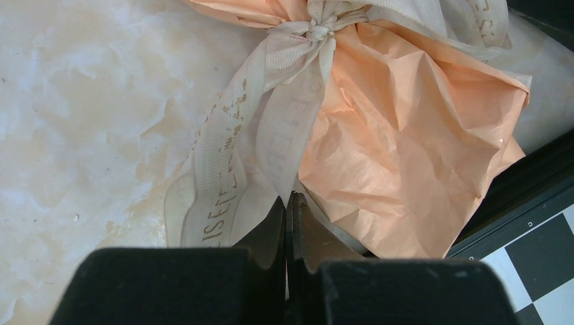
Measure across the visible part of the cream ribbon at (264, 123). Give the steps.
True span ≈ 4.3 cm
Endpoints: (218, 99), (305, 146)
Span in pixels = √((305 − 218)² + (146 − 99)²) = 99 px
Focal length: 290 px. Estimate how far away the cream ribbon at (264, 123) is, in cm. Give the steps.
Depth = focal length × true span ÷ span in pixels = 290 × 4.3 ÷ 99 = 12.6 cm
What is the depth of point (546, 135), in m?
0.185
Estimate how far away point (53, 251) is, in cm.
17.1
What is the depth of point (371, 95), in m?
0.144
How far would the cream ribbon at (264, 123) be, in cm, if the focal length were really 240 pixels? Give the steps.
Depth = focal length × true span ÷ span in pixels = 240 × 4.3 ÷ 99 = 10.4 cm
